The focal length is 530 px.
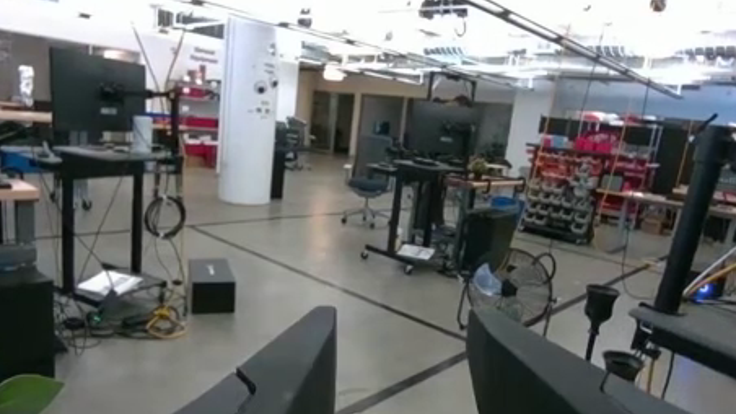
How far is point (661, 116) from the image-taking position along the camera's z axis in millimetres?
5208

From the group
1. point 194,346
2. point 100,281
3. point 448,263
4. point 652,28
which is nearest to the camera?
point 194,346

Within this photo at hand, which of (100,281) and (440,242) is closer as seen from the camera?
(100,281)

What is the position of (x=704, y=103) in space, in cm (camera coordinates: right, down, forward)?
(322.1, -98.5, 514.4)

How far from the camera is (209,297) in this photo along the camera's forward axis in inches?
125.92

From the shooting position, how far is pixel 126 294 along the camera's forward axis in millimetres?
3184

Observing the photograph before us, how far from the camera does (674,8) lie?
492.8 cm

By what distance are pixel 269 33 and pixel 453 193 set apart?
2333 mm

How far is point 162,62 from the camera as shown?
511.3 cm

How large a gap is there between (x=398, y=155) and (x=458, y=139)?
0.507 metres

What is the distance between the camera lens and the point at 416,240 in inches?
178.52

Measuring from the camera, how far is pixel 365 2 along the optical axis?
5398mm

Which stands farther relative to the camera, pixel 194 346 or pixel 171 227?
pixel 171 227

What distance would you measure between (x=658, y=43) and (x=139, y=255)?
4920 mm

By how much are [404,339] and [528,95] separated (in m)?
3.345

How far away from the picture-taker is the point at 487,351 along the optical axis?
0.304 feet

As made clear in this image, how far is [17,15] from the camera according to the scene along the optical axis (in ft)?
14.520

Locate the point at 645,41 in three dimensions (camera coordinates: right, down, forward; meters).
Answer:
(2.621, -1.555, 5.095)

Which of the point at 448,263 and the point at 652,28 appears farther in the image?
the point at 652,28

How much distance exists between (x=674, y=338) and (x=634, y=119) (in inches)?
181.21

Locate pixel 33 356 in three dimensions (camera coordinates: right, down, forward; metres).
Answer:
(-1.506, 0.670, 2.284)

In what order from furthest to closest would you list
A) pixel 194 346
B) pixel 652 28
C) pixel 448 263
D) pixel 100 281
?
1. pixel 652 28
2. pixel 448 263
3. pixel 100 281
4. pixel 194 346

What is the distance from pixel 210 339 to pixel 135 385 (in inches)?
21.19
